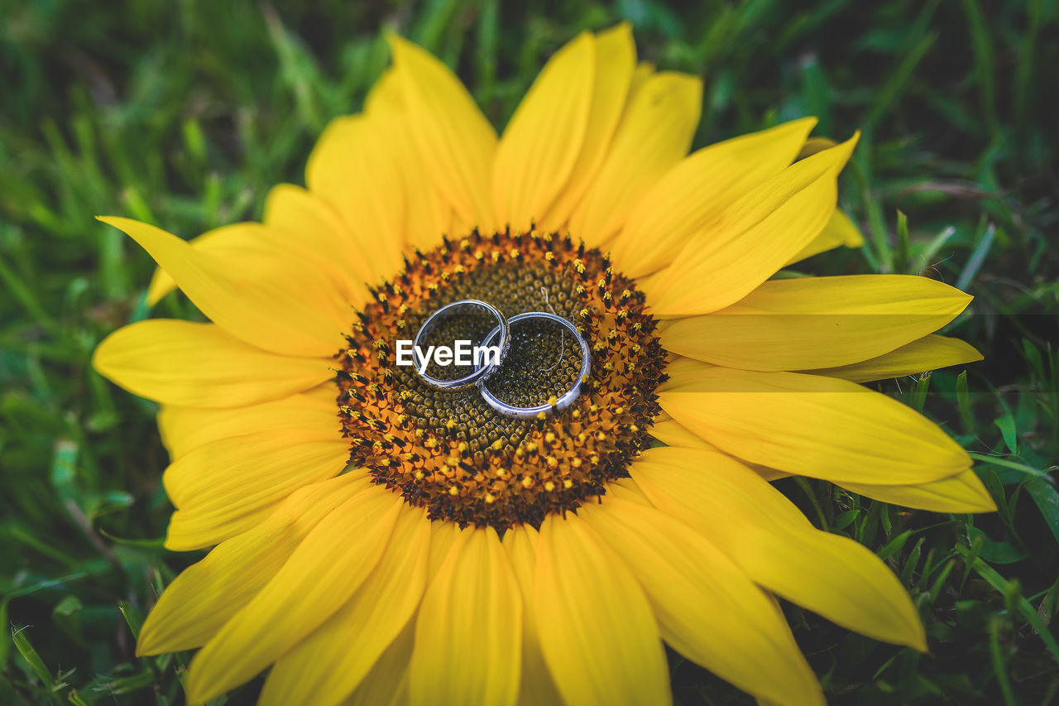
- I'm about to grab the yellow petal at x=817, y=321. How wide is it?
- About 1.7 centimeters
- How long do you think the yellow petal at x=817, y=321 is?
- About 5.9 centimeters
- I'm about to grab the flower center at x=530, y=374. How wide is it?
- About 6.4 centimeters
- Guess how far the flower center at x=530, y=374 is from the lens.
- About 20.6 centimeters
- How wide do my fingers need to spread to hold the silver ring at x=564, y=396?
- About 2.1 centimeters
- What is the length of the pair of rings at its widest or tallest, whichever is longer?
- About 3.4 centimeters
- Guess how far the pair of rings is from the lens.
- About 20.7 centimeters
